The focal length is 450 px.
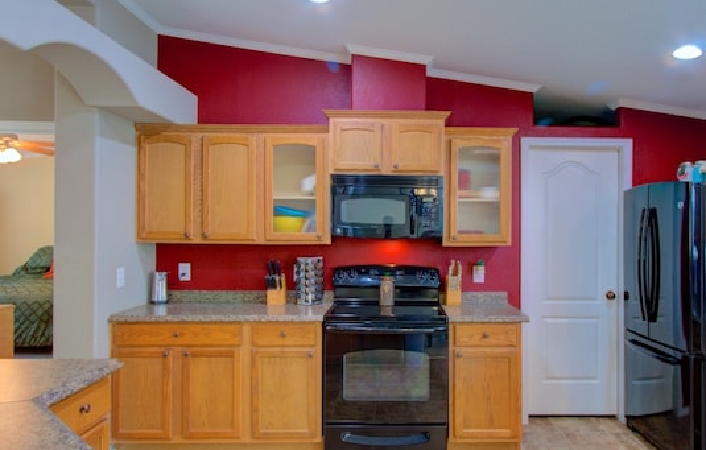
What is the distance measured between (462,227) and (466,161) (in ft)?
1.47

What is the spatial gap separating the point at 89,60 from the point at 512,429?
10.4 feet

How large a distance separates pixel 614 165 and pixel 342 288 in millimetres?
2271

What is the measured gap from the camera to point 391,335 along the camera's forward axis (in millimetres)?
2683

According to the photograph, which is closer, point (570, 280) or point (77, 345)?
point (77, 345)

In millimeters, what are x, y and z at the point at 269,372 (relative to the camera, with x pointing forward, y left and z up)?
(2710, 509, -901)

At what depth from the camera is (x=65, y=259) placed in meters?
2.53

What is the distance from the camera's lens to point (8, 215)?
642 cm

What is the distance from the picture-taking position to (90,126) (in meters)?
2.55

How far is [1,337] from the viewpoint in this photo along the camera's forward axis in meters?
3.39

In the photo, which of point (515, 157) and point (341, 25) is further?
point (515, 157)

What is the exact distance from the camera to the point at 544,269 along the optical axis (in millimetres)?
3461

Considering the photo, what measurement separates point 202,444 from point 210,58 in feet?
8.63

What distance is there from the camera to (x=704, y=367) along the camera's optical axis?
2.63m

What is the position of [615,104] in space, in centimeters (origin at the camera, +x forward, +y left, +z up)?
(348, -199, 91)

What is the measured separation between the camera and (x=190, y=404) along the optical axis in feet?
8.85

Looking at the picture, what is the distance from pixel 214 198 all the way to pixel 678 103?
3412 mm

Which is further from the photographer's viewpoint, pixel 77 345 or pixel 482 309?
pixel 482 309

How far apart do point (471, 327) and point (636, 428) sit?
1.51 metres

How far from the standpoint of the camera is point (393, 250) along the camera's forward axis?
3273 mm

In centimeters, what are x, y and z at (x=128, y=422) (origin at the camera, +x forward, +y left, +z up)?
(267, 137, -121)
